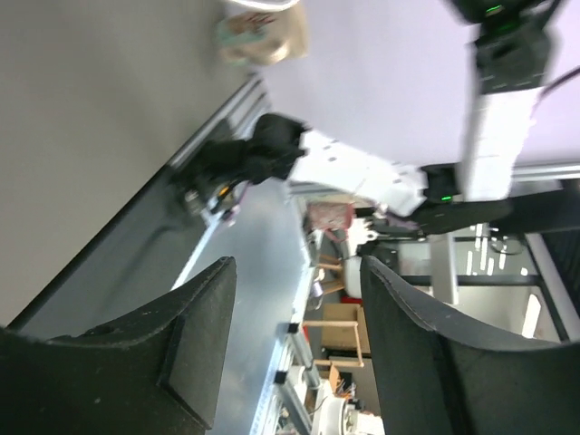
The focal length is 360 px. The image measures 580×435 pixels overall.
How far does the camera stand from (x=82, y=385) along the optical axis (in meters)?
0.052

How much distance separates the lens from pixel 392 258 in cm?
518.9

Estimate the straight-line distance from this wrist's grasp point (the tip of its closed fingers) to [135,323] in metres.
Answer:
0.080

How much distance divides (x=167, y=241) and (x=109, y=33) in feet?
0.786

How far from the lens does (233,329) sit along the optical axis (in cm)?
59.4

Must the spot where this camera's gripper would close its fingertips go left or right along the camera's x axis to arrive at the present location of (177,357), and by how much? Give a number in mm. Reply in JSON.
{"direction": "left", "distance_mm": 28}

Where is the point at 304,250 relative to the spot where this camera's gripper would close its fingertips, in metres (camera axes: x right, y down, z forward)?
(0.026, 0.073, 0.856)

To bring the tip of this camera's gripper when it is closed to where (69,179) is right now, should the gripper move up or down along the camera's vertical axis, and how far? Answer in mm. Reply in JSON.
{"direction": "up", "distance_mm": 54}

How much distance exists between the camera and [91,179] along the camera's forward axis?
0.344m

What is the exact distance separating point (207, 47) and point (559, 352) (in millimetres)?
625

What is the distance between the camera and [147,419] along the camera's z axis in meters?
0.070

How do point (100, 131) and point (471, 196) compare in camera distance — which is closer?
point (100, 131)

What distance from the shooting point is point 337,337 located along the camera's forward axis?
3982 mm

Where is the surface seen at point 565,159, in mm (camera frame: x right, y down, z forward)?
(575, -125, 741)

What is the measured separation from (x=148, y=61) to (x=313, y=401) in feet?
2.907

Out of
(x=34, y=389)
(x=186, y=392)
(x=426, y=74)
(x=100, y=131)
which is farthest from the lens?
(x=426, y=74)

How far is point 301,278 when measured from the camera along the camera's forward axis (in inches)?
38.30

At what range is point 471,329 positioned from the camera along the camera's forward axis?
0.237ft

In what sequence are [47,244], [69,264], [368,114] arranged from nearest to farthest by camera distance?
[47,244] < [69,264] < [368,114]

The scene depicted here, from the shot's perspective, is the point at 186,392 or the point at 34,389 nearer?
the point at 34,389

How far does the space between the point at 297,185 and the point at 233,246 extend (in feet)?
1.132

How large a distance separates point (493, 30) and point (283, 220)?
2.000 feet

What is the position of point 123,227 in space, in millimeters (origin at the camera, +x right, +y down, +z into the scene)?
(-184, 10, 379)

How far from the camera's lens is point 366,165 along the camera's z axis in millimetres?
492

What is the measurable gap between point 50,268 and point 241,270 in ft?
1.175

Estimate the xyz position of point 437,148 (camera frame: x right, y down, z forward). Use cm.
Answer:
(32.0, -15.7, 79.0)

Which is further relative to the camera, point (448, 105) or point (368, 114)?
point (368, 114)
